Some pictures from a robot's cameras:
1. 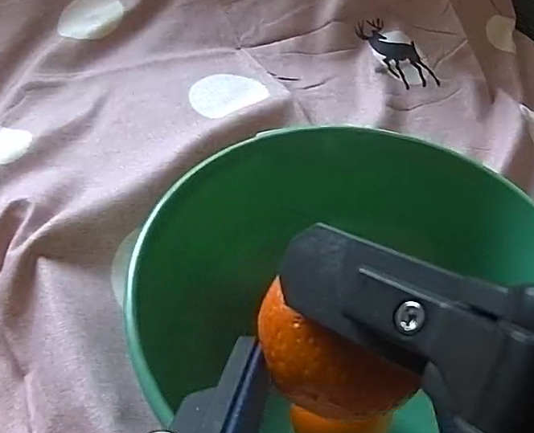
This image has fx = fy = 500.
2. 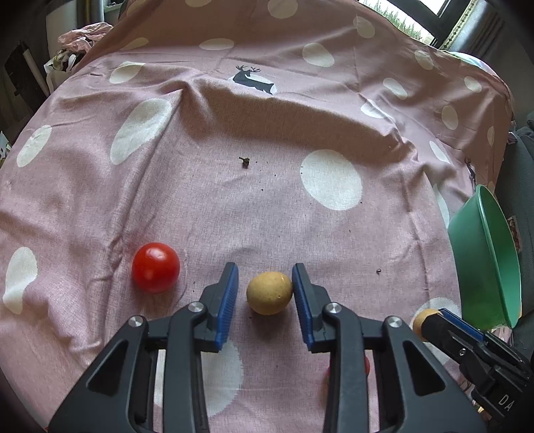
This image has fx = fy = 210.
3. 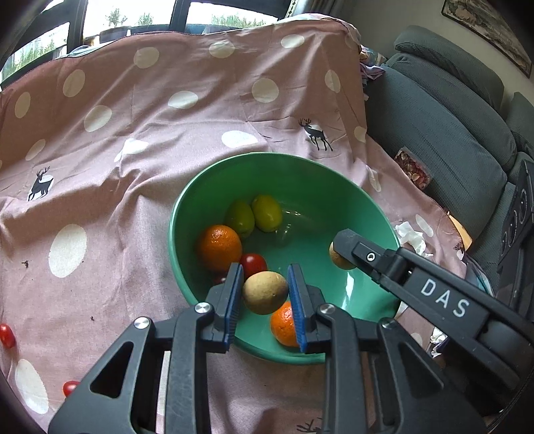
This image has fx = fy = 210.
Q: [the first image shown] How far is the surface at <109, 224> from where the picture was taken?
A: Around 27.2 cm
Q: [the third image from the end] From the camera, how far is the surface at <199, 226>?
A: Around 23.3 cm
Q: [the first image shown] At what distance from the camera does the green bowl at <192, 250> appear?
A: Around 23.1 cm
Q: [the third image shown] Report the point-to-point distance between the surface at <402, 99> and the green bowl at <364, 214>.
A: Around 60.1 cm
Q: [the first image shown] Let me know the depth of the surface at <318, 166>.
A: Around 26.4 cm
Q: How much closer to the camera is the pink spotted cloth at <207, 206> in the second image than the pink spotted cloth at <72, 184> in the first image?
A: 16.2 cm
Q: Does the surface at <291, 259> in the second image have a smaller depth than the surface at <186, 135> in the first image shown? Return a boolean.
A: True
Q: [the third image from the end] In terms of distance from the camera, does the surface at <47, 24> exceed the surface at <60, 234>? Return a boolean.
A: True
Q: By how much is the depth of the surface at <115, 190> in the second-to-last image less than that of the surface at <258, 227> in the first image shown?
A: 16.2 cm
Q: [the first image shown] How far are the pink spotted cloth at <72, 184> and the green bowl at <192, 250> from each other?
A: Around 12.4 cm
